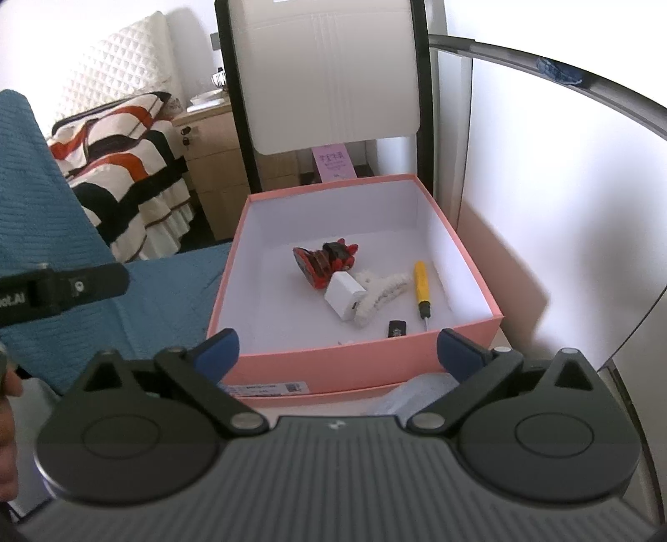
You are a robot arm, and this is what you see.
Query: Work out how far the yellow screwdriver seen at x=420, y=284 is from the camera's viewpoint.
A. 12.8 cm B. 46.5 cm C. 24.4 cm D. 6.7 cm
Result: B. 46.5 cm
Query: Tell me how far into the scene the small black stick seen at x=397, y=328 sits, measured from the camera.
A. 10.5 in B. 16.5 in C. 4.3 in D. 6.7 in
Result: B. 16.5 in
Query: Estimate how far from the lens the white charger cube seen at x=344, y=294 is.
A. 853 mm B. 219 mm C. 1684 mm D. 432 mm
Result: D. 432 mm
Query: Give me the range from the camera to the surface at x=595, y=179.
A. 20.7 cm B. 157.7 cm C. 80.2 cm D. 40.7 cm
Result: A. 20.7 cm
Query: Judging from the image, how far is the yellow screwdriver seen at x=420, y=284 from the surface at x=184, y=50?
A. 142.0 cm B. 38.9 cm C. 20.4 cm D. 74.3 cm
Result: A. 142.0 cm
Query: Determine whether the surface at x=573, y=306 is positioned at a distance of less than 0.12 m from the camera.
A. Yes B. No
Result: B. No
